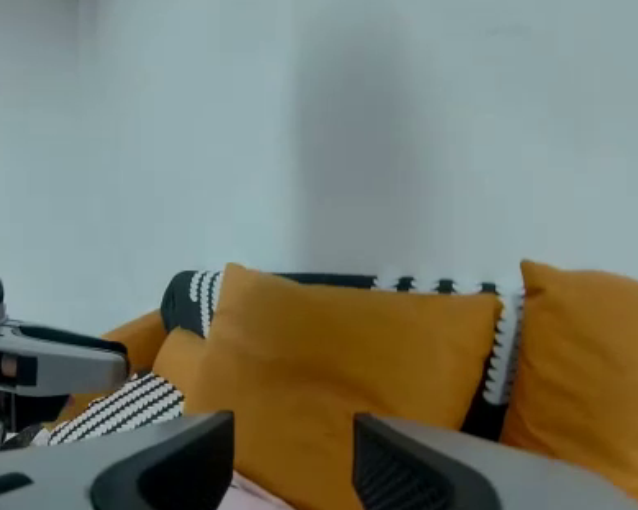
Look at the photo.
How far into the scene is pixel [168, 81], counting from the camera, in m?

0.605

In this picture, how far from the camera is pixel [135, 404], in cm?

51.9

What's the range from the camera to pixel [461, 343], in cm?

26.5

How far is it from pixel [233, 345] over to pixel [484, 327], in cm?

37.5

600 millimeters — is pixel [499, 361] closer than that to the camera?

Yes.

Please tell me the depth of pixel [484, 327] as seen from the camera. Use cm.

27.4

